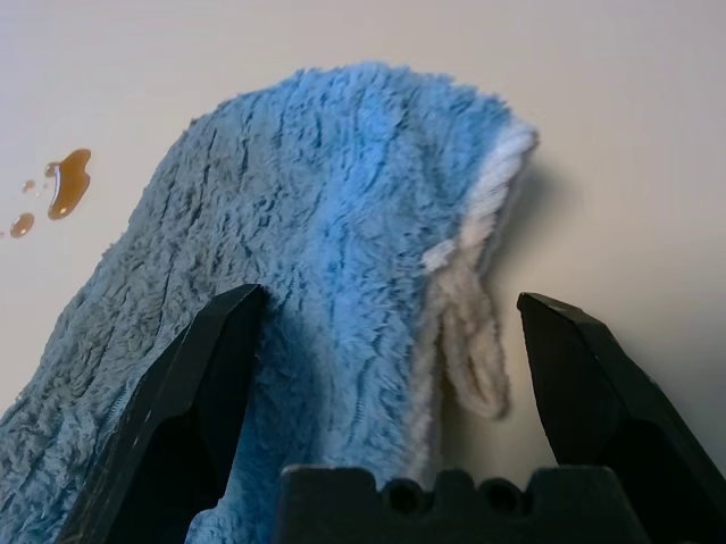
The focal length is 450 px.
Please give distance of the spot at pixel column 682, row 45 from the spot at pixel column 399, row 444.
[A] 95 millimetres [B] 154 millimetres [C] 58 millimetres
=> B
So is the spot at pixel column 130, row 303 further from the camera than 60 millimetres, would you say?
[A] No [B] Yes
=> B
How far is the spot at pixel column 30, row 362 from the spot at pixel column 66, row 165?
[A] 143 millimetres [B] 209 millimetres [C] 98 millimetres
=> C
